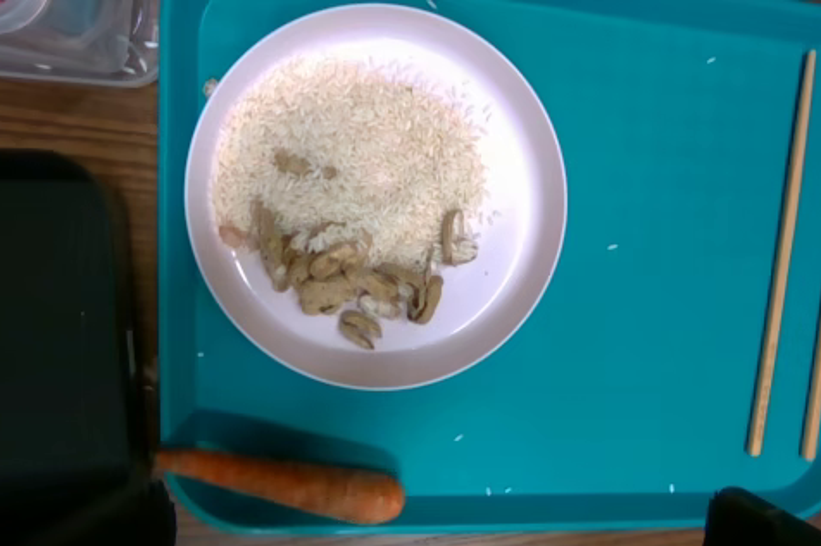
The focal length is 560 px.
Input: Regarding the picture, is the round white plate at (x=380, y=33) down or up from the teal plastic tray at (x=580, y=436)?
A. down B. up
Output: B. up
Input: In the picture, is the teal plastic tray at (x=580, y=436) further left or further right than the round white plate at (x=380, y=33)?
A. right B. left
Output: A. right
